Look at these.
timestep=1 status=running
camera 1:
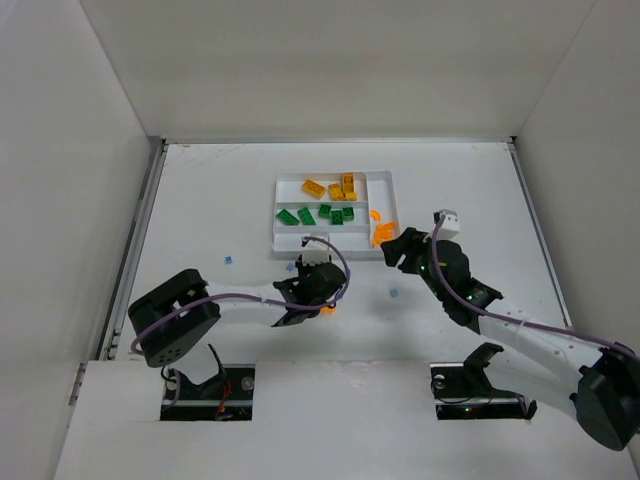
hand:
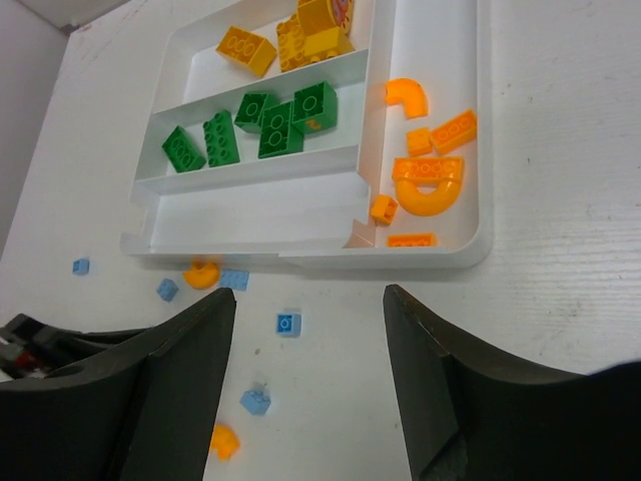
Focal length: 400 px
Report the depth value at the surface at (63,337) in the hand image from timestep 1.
21.1 centimetres.
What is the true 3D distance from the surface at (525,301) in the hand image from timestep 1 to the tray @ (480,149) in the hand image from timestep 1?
9.3 centimetres.
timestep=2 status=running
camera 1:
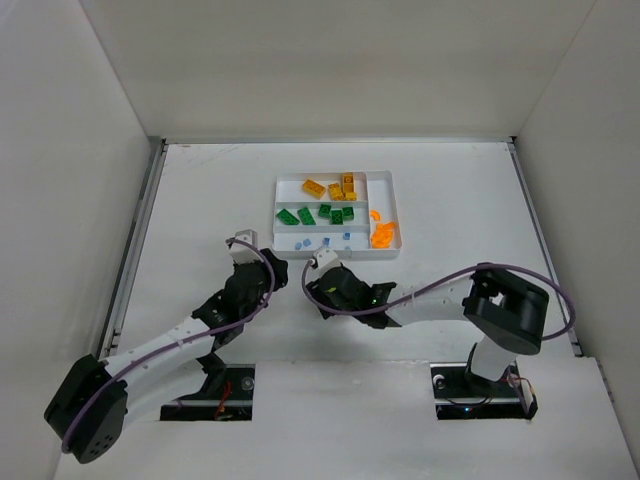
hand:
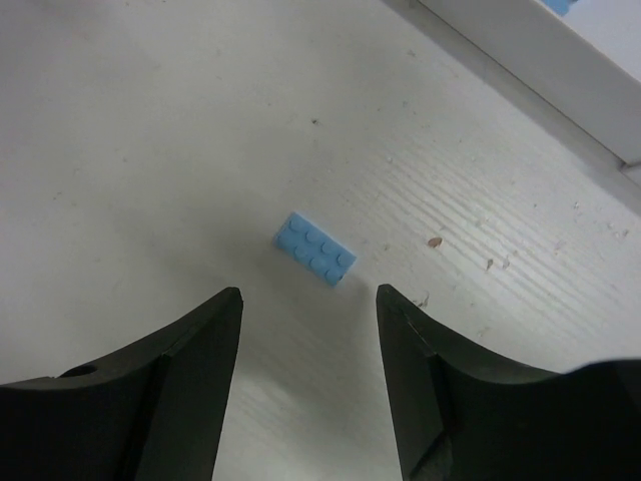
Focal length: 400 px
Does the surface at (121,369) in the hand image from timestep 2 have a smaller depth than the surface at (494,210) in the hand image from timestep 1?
Yes.
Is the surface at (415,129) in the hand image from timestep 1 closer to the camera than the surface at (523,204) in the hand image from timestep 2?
No.
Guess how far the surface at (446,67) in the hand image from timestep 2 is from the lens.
16.1 centimetres.
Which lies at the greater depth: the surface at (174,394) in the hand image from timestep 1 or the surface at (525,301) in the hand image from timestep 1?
The surface at (525,301) in the hand image from timestep 1.
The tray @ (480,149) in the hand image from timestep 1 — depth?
23.6 centimetres.
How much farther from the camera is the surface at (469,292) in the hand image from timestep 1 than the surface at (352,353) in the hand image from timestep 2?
8.2 centimetres.
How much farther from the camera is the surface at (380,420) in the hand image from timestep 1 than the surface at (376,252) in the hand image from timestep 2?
9.1 centimetres.
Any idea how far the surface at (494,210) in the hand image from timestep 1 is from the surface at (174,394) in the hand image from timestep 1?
22.0 centimetres.
